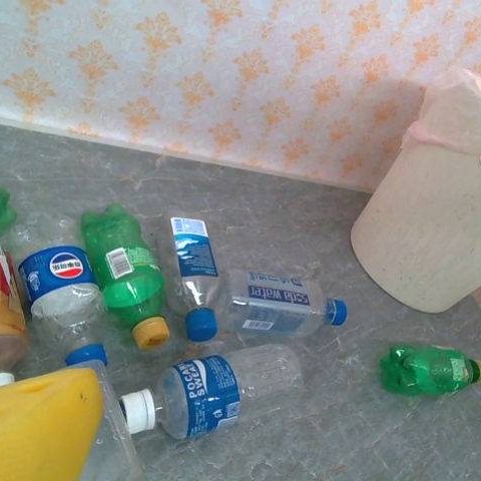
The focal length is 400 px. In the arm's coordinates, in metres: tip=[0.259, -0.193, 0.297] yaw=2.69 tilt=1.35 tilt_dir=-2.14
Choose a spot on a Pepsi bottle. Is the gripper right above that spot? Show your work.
Pepsi bottle: pixel (60, 288)
Going straight down, the gripper lands: below the image
Gap right in the image ≈ -0.102 m
Gap up in the image ≈ 0.177 m
Image right, in the arm's axes = (cos(yaw), sin(yaw)) = (cos(2.69), sin(2.69)) = (-0.900, 0.436)
Image up, in the arm's axes = (-sin(yaw), cos(yaw)) = (-0.436, -0.900)
Move = gap right × image right + gap up × image up = -0.102 × (-0.900, 0.436) + 0.177 × (-0.436, -0.900) = (0.015, -0.204) m
Goal = tip + move = (0.259, -0.193) + (0.015, -0.204) = (0.274, -0.397) m
Distance to move = √(0.015² + (-0.204)²) = 0.205 m
Lined up (within 0.02 m)? 0.205 ≥ 0.02, so no
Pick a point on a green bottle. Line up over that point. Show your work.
Green bottle: pixel (128, 278)
Going straight down, the gripper lands: below the image
Gap right in the image ≈ -0.054 m
Gap up in the image ≈ 0.207 m
Image right, in the arm's axes = (cos(yaw), sin(yaw)) = (cos(2.69), sin(2.69)) = (-0.900, 0.436)
Image up, in the arm's axes = (-sin(yaw), cos(yaw)) = (-0.436, -0.900)
Move = gap right × image right + gap up × image up = -0.054 × (-0.900, 0.436) + 0.207 × (-0.436, -0.900) = (-0.042, -0.210) m
Goal = tip + move = (0.259, -0.193) + (-0.042, -0.210) = (0.217, -0.403) m
Distance to move = √((-0.042)² + (-0.210)²) = 0.214 m
Lined up already (within 0.02 m)? 0.214 ≥ 0.02, so no
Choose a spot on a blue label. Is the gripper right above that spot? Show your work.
Blue label: pixel (208, 380)
Going straight down, the gripper lands: below the image
Gap right in the image ≈ 0.036 m
Gap up in the image ≈ 0.124 m
Image right, in the arm's axes = (cos(yaw), sin(yaw)) = (cos(2.69), sin(2.69)) = (-0.900, 0.436)
Image up, in the arm's axes = (-sin(yaw), cos(yaw)) = (-0.436, -0.900)
Move = gap right × image right + gap up × image up = 0.036 × (-0.900, 0.436) + 0.124 × (-0.436, -0.900) = (-0.086, -0.096) m
Goal = tip + move = (0.259, -0.193) + (-0.086, -0.096) = (0.173, -0.289) m
Distance to move = √((-0.086)² + (-0.096)²) = 0.129 m
Lined up (within 0.02 m)? 0.129 ≥ 0.02, so no
